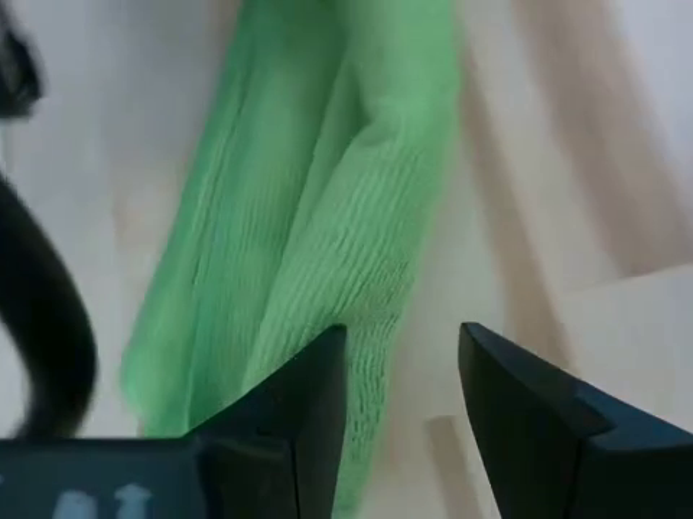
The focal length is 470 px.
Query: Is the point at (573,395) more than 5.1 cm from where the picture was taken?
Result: yes
